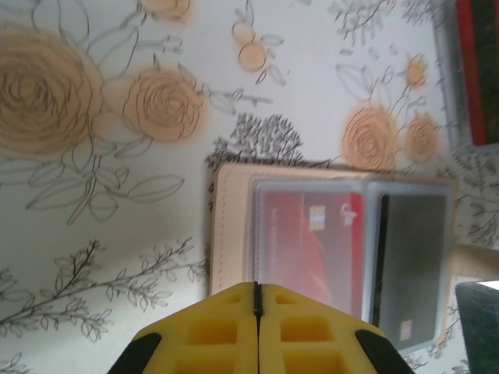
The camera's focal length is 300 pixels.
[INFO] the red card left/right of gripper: Right.
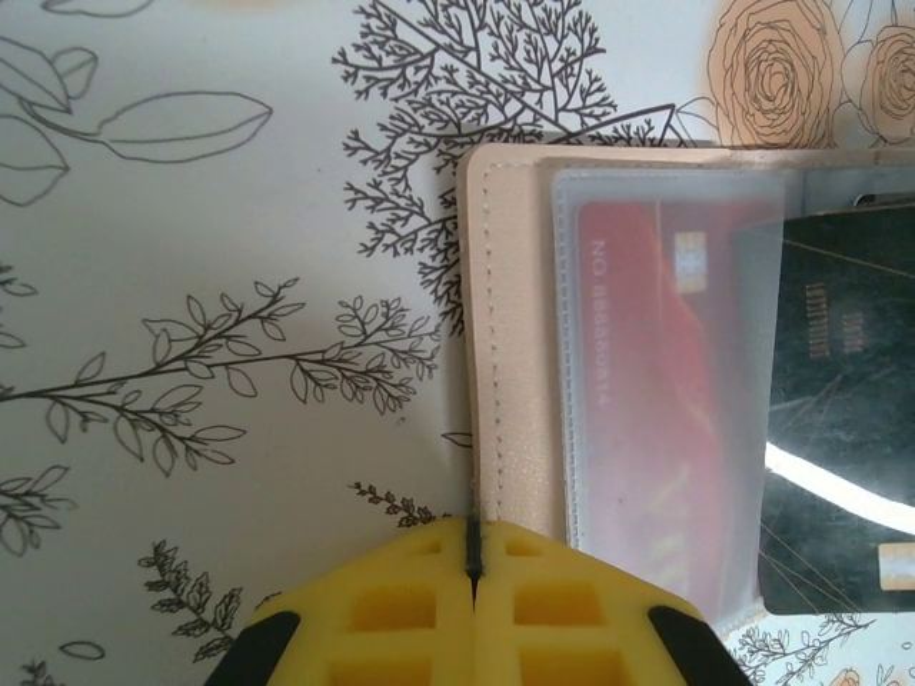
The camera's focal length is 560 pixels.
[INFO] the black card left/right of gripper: Right.
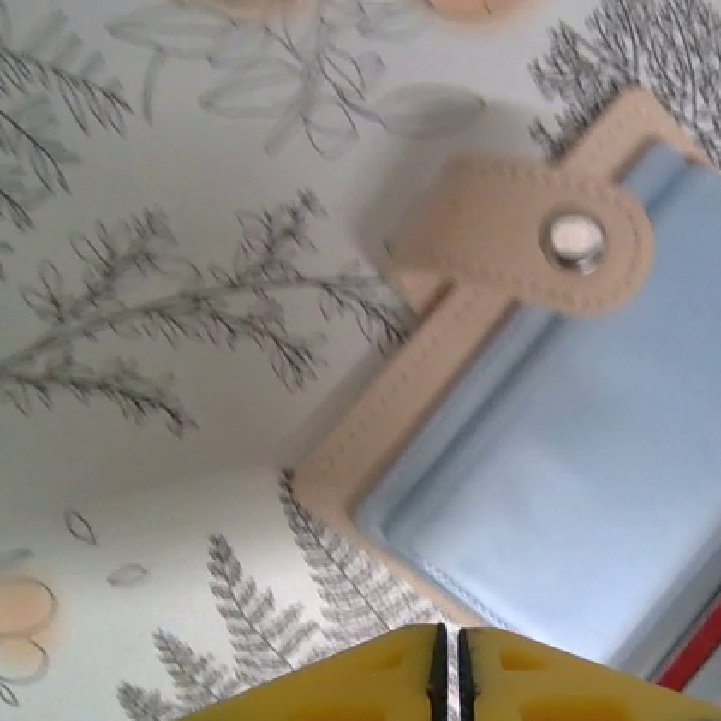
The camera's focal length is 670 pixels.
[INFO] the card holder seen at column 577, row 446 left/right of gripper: Right.
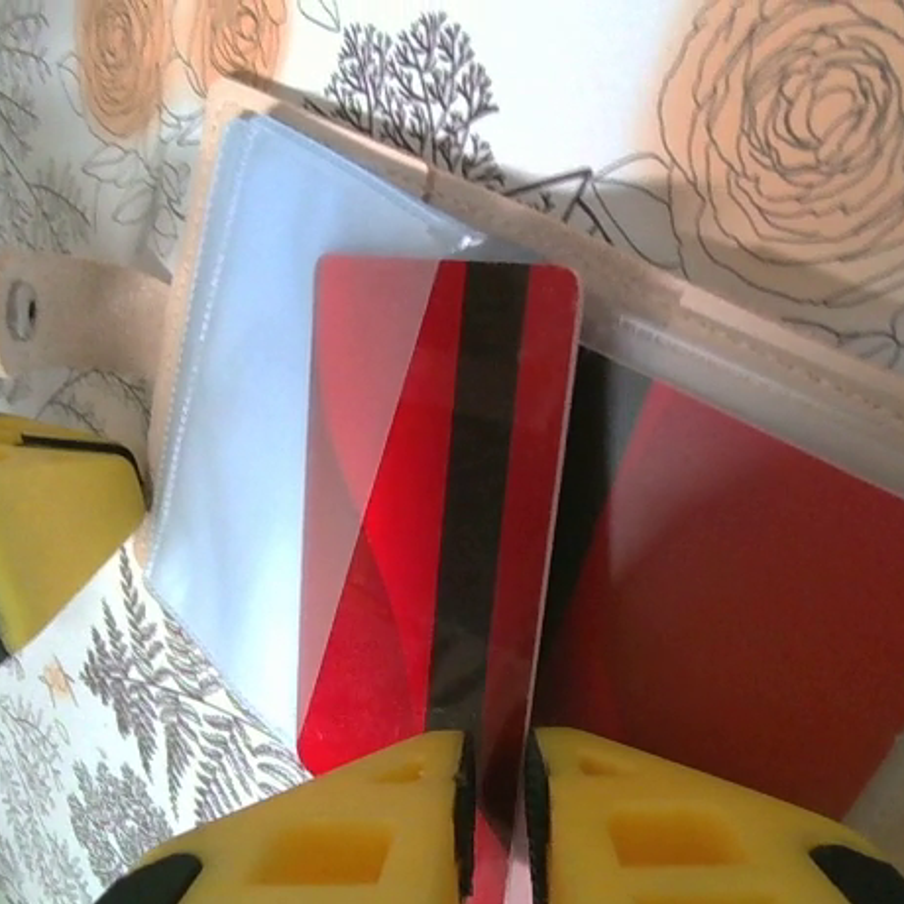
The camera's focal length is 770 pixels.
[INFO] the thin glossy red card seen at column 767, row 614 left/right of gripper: Right.
